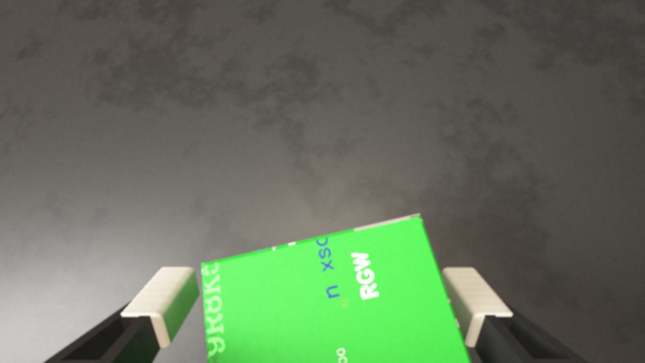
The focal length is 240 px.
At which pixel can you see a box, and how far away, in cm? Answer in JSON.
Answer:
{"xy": [334, 300], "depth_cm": 5.6}

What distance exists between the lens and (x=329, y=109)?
0.401ft

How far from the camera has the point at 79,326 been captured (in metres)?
0.099

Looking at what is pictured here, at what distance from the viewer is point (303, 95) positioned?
126mm

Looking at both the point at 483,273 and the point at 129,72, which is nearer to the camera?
the point at 483,273

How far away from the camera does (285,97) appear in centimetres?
12.6

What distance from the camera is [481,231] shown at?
0.329ft

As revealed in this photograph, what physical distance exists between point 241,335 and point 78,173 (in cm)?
12.8

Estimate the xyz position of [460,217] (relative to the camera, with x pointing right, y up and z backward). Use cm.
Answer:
(5.8, -1.5, -10.3)

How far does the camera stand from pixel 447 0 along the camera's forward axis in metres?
0.139

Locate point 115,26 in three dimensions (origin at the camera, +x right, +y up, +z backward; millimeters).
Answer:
(-128, 96, -149)

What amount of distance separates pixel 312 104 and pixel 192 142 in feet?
0.208

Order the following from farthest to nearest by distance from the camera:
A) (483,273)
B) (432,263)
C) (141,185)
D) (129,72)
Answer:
(129,72)
(141,185)
(483,273)
(432,263)

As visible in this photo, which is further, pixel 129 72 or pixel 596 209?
pixel 129 72

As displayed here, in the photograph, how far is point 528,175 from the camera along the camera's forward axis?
106mm

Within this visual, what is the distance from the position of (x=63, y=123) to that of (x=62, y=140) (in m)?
0.011

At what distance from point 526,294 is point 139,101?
0.201 metres

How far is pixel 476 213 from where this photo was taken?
103 mm
